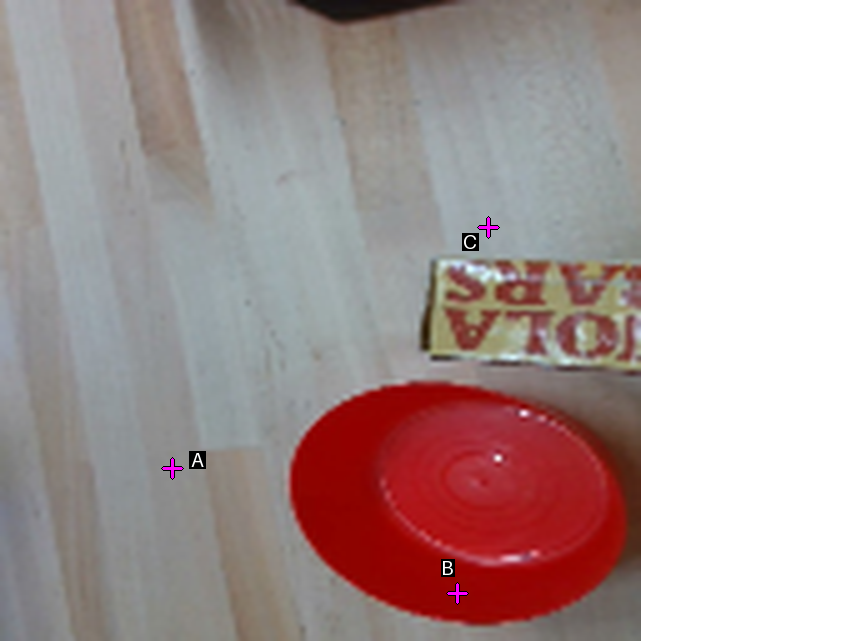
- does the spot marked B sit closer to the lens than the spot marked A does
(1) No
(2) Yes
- (2)
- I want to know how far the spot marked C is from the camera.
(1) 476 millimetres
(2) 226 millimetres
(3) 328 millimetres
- (3)
